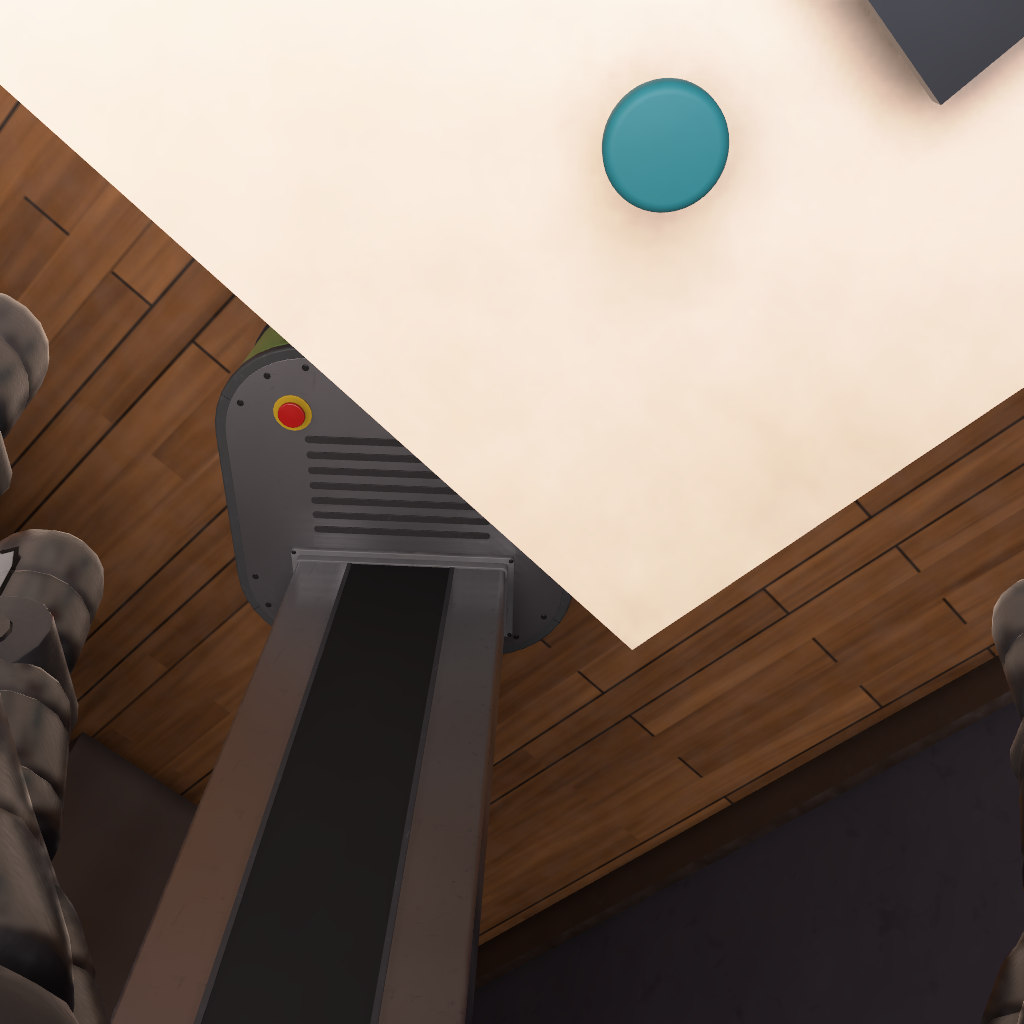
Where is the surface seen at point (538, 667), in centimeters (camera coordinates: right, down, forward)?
(4.7, 27.4, 170.8)

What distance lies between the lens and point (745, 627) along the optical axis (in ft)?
5.381

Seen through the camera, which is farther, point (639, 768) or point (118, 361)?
point (639, 768)

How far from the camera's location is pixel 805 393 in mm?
441

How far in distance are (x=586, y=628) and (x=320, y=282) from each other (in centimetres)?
128.6

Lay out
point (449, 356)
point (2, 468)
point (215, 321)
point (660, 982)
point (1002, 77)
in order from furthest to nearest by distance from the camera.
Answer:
point (660, 982), point (215, 321), point (449, 356), point (1002, 77), point (2, 468)

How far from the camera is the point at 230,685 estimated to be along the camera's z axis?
5.792ft

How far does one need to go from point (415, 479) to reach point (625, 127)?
914mm

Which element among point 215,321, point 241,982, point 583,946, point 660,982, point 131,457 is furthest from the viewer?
point 583,946

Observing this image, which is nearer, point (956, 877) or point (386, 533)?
point (386, 533)

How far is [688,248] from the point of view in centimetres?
40.9

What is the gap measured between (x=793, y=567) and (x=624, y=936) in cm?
82.6

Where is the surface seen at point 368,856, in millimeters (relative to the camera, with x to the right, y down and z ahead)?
(-130, 313, 882)

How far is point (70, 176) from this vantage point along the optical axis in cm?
129.7

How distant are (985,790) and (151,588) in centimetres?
139.9

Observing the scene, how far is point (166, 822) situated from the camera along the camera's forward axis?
1.864 m

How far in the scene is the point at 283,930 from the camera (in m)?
0.817

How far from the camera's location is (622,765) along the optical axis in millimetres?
1825

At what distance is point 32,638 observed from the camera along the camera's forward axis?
0.121m

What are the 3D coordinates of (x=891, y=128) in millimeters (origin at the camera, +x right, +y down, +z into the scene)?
(149, -150, 381)

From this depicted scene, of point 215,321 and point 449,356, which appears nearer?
point 449,356

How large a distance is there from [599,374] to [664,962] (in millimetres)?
1605

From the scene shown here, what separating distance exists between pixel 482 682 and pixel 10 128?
948mm
